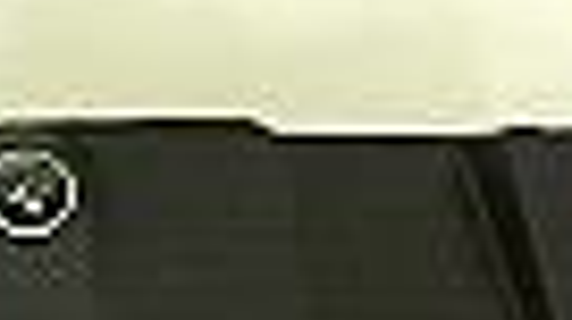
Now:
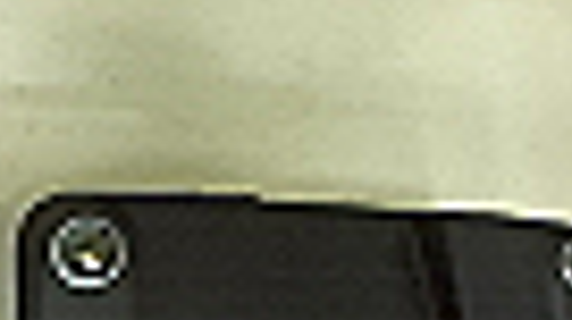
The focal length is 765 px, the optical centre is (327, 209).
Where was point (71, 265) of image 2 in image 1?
[7, 209]
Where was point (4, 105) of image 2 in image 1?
out of view
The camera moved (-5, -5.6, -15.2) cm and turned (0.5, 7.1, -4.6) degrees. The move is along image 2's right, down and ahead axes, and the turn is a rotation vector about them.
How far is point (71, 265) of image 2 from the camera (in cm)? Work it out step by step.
In image 1: (7, 209)
Lens distortion: small
Without the rotation = (7, 209) rotated by (-0.5, -7.1, 4.6) degrees = (-110, 185)
Shift in x = -110 − 71 = -181 px
Pixels from centre = -110 − 327 = -437 px
Depth = (focal length × move right − pixels from centre × move ahead) / shift = (765 × (-5) − (-437) × (-15.2)) / (-181) = (-3825 − 6642.4) / (-181) = -10467.4 / (-181) = 57.8 cm
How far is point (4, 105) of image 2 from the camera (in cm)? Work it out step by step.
In image 1: out of view, so can't triangulate
Depth ≈ 86.2 cm
